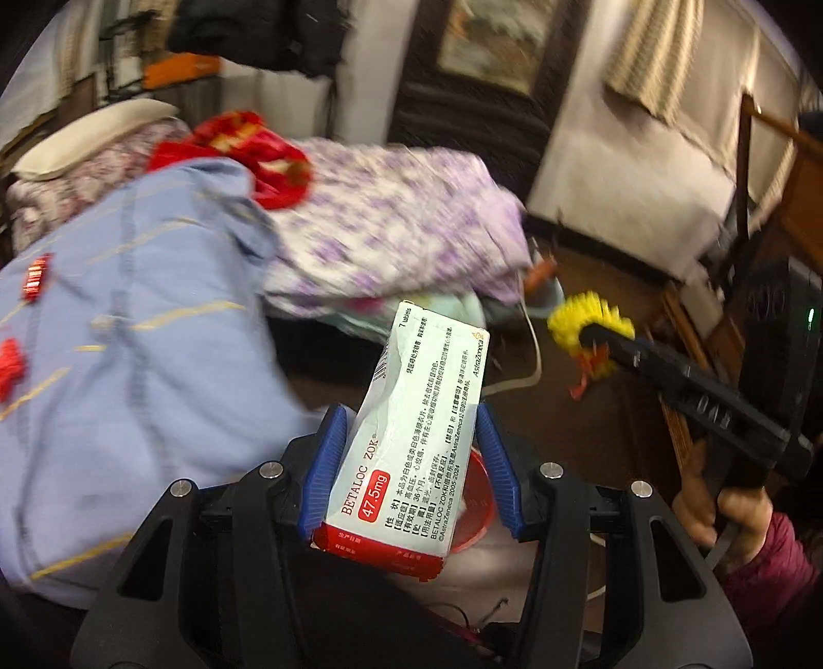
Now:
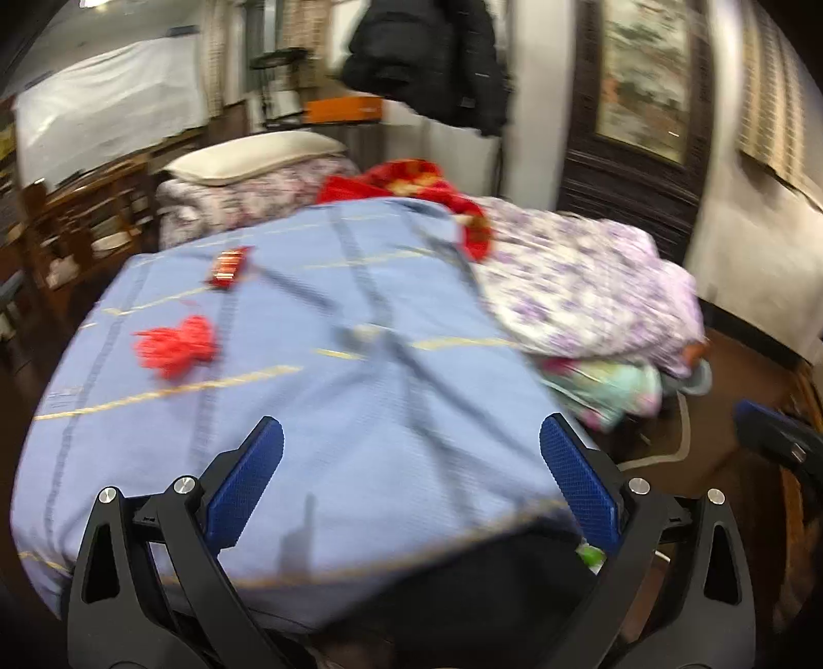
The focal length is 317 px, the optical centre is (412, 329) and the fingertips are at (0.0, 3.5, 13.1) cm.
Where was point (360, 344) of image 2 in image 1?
[99, 336]
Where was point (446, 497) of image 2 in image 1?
[156, 474]
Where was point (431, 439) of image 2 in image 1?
[145, 418]
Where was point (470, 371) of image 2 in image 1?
[187, 344]
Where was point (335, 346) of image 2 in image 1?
[91, 340]
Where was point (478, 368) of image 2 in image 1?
[195, 339]
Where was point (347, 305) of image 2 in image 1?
[103, 296]
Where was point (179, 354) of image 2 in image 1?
[2, 379]
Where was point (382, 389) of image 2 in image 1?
[116, 375]
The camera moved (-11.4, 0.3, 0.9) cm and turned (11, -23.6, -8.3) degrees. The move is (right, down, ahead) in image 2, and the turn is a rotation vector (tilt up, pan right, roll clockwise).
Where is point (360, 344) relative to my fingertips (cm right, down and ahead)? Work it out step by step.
Match in image 1: (99, 336)
Lens distortion: too large to triangulate
Estimated depth ≈ 21.3 cm
Right of the camera = (x - centre x) × depth / focal length = (360 - 412) × 21.3 / 317 = -3.5 cm
Down from the camera = (y - centre y) × depth / focal length = (344 - 329) × 21.3 / 317 = 1.0 cm
From the fingertips = (right, down, depth) - fingertips = (-3.5, 1.0, 21.3) - (0.0, 3.5, 13.1) = (-3.5, -2.5, 8.2) cm
Is that point where the fingertips would close? no
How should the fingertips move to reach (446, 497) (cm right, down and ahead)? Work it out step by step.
Match in image 1: (156, 474)
Lens distortion: too large to triangulate
Estimated depth ≈ 14.4 cm
Right of the camera ≈ 1.7 cm
Down from the camera ≈ 8.5 cm
From the fingertips = (right, down, depth) - fingertips = (1.7, 8.5, 14.4) - (0.0, 3.5, 13.1) = (1.7, 5.0, 1.3) cm
Is that point where the fingertips would close? no
